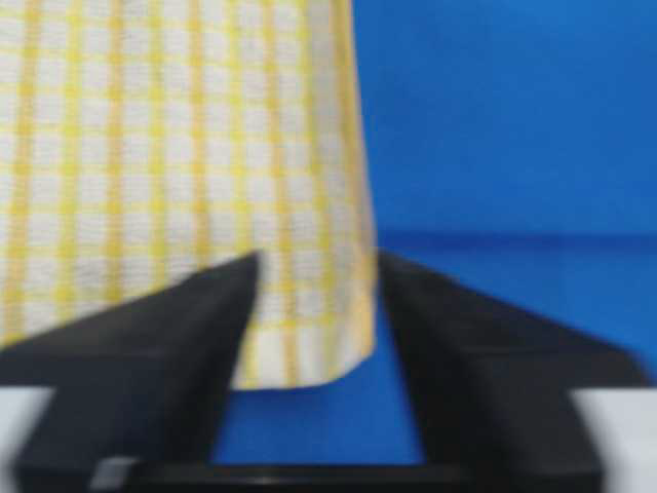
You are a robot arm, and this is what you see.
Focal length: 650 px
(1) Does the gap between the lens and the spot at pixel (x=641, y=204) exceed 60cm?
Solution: No.
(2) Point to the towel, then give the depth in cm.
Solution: (x=309, y=309), 21.5cm
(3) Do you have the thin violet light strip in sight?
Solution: No.
